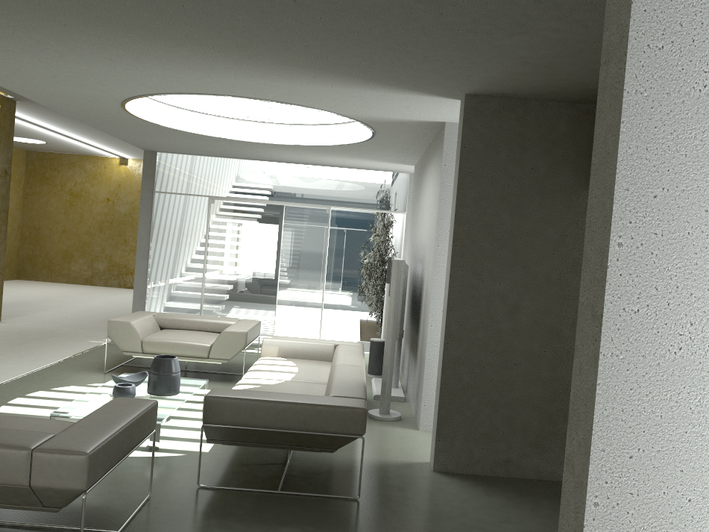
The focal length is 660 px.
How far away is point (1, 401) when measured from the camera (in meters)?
5.69

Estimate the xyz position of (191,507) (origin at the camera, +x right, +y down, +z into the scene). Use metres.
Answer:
(-0.93, 1.38, 3.80)

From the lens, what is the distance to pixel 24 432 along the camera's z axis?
3083 millimetres

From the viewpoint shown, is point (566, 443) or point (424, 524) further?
point (424, 524)

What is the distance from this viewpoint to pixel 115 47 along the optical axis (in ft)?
13.9

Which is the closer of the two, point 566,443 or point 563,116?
point 566,443

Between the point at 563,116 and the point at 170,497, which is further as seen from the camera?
the point at 563,116

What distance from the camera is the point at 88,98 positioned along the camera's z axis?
6030 millimetres

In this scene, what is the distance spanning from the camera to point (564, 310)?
470 centimetres

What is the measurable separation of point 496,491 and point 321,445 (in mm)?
1244

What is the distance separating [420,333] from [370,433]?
3.84ft

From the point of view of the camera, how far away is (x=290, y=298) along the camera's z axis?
9709 millimetres

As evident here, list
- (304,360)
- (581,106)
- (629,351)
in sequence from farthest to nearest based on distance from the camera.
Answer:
(304,360)
(581,106)
(629,351)

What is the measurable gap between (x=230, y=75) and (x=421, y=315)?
2910mm

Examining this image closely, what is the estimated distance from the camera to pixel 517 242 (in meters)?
4.70

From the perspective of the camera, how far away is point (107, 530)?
341 centimetres

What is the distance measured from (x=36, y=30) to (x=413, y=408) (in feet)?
14.7

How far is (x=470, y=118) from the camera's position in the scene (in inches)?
184

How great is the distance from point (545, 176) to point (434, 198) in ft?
5.12

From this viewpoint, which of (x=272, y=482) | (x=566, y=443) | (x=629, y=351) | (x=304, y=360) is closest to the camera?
(x=629, y=351)

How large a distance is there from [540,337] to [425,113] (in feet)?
6.75

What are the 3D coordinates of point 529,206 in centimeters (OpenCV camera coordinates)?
(125, -42, 469)

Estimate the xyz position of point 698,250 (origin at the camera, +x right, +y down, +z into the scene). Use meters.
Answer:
(0.92, -0.04, 1.75)
